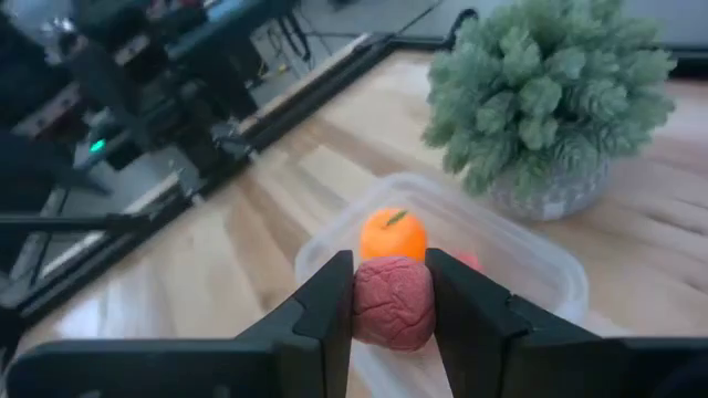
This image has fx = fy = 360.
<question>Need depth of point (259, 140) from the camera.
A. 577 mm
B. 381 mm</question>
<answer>A</answer>
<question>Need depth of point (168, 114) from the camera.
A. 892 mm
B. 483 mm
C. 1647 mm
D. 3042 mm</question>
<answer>B</answer>
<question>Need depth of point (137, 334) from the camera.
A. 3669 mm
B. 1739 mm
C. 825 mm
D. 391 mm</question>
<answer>D</answer>
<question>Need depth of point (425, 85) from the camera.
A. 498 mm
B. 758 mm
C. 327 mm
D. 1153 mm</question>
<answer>A</answer>
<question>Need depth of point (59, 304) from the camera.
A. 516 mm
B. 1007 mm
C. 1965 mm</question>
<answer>A</answer>
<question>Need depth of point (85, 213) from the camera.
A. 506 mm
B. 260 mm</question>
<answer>A</answer>
